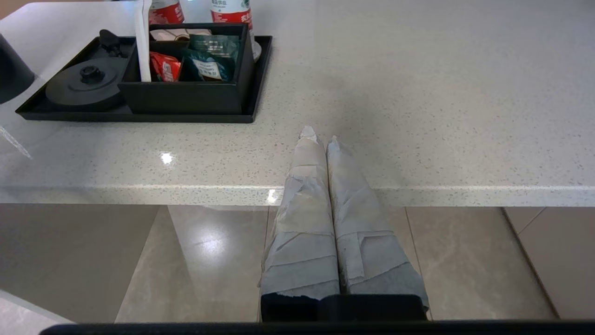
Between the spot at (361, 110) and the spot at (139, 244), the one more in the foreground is the spot at (361, 110).
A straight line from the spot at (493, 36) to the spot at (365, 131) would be 0.346m long.
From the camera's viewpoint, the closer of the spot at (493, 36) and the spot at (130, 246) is the spot at (493, 36).
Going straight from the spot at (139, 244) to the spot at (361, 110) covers 1.227m.
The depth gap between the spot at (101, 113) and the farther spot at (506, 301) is 0.722m.
